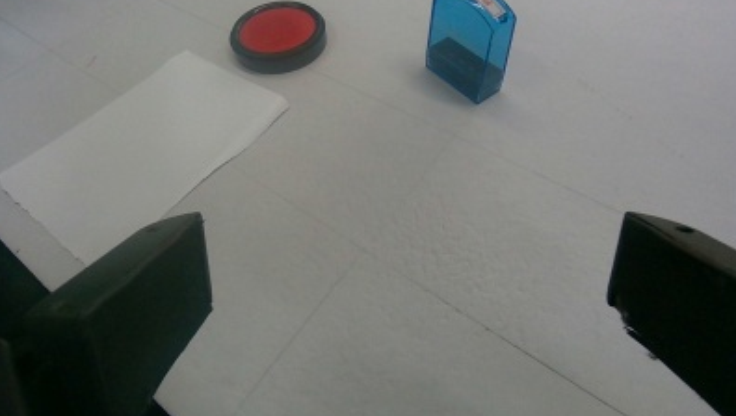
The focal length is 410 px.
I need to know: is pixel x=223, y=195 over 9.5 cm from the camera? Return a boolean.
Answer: true
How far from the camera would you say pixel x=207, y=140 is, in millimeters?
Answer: 252
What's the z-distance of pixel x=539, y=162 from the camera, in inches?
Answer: 8.9
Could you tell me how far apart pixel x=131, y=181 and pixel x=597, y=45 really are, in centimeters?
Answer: 31.8
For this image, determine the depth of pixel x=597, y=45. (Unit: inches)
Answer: 10.9
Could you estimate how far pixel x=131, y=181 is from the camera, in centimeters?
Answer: 23.9
